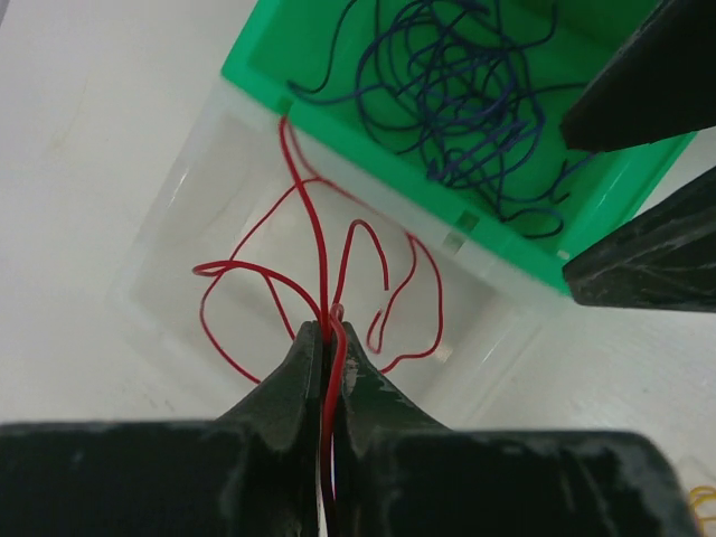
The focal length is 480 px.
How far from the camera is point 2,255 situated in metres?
0.345

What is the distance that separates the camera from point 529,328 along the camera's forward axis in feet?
0.725

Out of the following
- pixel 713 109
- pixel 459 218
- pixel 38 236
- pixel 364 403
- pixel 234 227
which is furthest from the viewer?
pixel 38 236

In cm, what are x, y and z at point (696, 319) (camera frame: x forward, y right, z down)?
(23.7, 16.2, 2.4)

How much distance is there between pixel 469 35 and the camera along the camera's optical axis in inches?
9.77

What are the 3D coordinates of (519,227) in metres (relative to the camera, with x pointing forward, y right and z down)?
(0.242, 0.079, -0.020)

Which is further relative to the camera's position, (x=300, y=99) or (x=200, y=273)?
(x=200, y=273)

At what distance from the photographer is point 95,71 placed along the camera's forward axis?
0.316 meters

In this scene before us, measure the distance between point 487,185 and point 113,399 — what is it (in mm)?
281

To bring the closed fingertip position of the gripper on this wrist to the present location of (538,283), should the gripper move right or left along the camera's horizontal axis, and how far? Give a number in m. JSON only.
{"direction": "right", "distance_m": 0.083}

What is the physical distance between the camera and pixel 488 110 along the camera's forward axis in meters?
0.247

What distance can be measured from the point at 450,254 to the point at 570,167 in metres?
0.097

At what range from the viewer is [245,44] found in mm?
201

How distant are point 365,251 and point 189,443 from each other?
244 mm

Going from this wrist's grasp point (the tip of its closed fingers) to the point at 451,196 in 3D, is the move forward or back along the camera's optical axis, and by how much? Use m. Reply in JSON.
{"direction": "forward", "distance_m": 0.036}

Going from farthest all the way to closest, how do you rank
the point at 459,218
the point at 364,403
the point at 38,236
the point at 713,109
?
the point at 38,236, the point at 459,218, the point at 713,109, the point at 364,403

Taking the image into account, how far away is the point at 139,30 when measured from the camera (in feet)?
1.002

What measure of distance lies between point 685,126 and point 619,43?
142 mm

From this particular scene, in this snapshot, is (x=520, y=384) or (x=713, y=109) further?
(x=520, y=384)

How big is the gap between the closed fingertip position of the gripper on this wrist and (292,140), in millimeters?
92

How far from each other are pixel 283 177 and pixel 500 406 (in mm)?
177

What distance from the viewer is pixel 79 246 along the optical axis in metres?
0.326

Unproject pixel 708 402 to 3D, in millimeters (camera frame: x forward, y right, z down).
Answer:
(238, 168, 64)

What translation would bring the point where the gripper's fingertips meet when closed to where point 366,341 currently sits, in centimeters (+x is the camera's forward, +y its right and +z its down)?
(12.8, 1.3, 2.3)

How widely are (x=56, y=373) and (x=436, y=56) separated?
0.330 meters

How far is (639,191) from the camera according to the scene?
0.208m

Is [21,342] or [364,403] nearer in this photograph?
[364,403]
